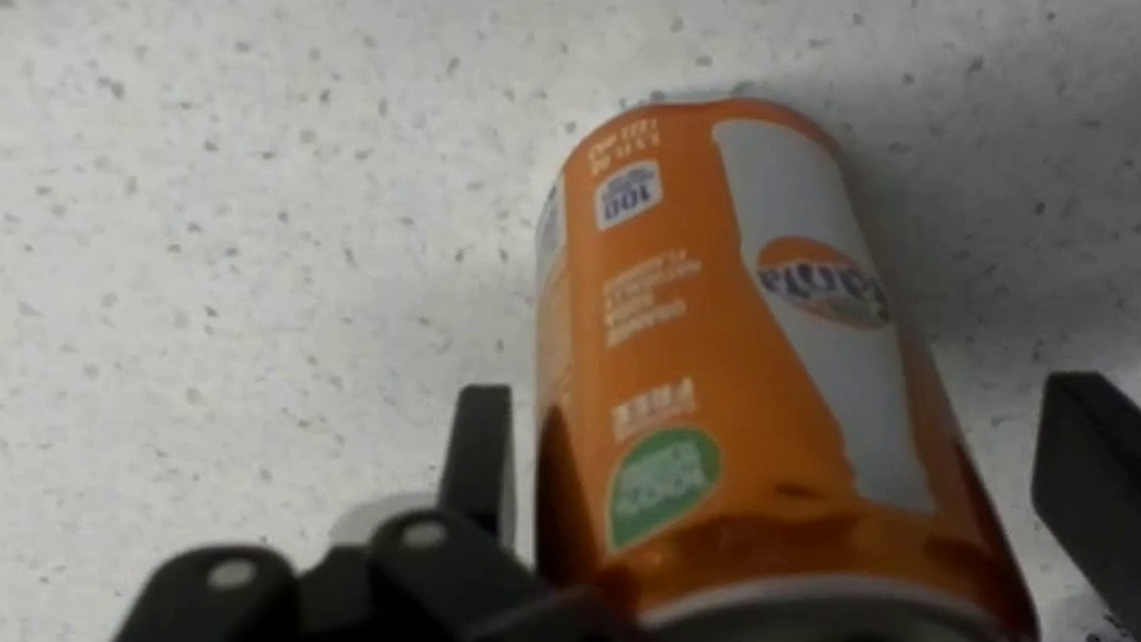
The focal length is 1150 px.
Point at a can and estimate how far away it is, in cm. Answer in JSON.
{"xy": [762, 502], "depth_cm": 12.2}
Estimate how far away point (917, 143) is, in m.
0.199
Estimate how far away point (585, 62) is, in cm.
18.9
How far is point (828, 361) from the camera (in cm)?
13.8
